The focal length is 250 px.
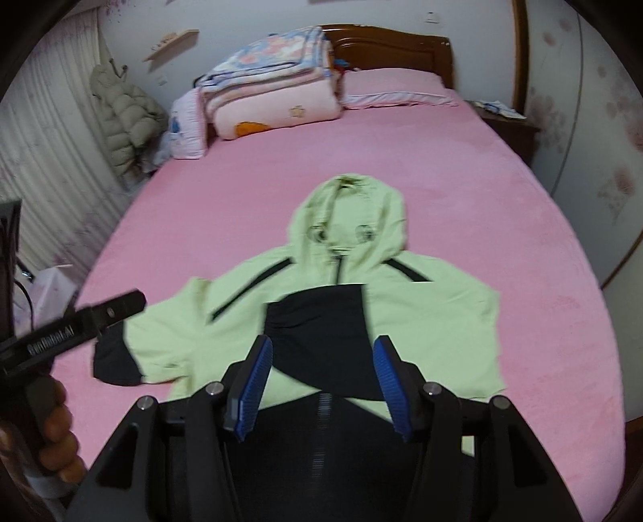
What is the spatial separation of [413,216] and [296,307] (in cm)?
33.4

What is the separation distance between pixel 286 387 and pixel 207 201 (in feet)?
2.18

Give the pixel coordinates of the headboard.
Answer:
(386, 44)

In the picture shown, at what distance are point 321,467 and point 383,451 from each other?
0.293ft

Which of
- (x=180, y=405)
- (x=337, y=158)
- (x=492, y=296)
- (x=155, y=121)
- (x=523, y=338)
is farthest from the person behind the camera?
(x=155, y=121)

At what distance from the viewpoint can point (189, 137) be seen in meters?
0.98

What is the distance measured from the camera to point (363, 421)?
0.998 feet

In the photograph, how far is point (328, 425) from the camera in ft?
1.01

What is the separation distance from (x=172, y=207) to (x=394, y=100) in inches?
45.45

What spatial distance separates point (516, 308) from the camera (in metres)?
0.34

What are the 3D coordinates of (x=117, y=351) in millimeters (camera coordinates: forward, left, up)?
(431, 506, -186)

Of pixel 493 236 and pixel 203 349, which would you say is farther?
pixel 493 236

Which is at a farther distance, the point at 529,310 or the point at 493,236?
the point at 493,236

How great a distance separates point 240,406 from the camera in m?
0.07

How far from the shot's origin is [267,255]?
51.2 centimetres

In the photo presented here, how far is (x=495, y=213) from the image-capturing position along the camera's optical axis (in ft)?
1.59

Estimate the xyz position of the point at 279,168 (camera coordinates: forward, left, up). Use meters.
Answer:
(0.766, 0.147, 0.364)

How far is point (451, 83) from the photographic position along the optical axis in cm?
105.1
